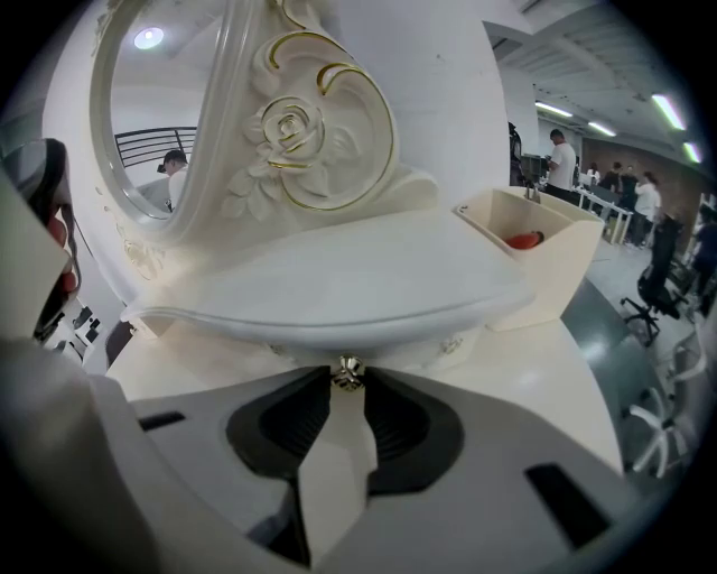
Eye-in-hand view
Which of the shelf located at column 335, row 293 and the surface at column 404, row 138 is at the greater distance from the camera? the surface at column 404, row 138
Quick one: the surface at column 408, row 207 nearer the lens than the surface at column 424, row 293? True or false? false
Which sits closer to the camera, the surface at column 402, row 286 or the surface at column 281, row 164, in this frame? the surface at column 402, row 286
Can you tell if the surface at column 297, row 168 is closer to the camera than the surface at column 214, row 223? True or false? true
